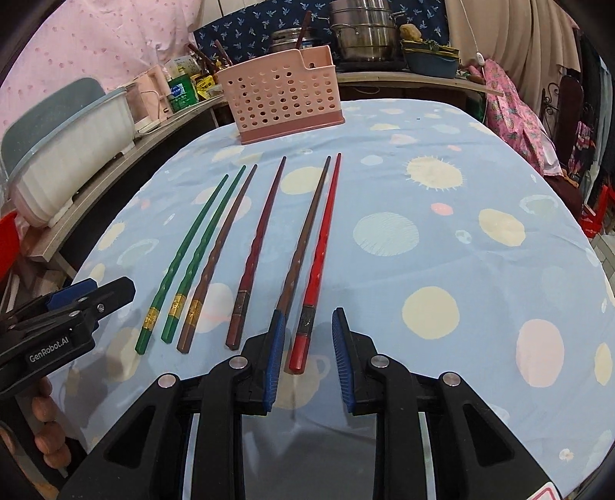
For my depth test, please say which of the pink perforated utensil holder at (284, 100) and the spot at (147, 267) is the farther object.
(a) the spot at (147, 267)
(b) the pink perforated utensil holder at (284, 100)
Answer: b
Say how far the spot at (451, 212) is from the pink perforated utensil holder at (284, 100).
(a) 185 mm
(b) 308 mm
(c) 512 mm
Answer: b
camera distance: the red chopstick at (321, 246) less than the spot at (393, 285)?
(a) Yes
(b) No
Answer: b
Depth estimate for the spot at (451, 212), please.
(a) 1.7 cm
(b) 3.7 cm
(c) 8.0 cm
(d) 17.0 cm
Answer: d
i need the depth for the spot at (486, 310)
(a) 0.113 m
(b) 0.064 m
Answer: a
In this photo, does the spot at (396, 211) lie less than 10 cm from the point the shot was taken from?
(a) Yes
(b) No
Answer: b
